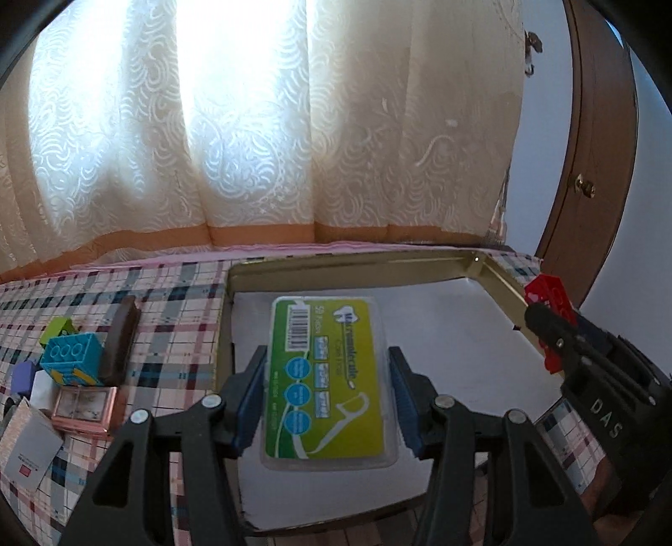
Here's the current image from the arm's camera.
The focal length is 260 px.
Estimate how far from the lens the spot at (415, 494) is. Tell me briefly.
Depth: 4.4 inches.
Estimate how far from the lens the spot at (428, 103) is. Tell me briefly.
Depth: 9.3 inches.
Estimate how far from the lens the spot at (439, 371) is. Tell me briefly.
Depth: 7.4 inches.
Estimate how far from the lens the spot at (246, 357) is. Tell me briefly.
Depth: 7.4 inches.
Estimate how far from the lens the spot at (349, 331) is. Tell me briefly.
Depth: 4.2 inches.
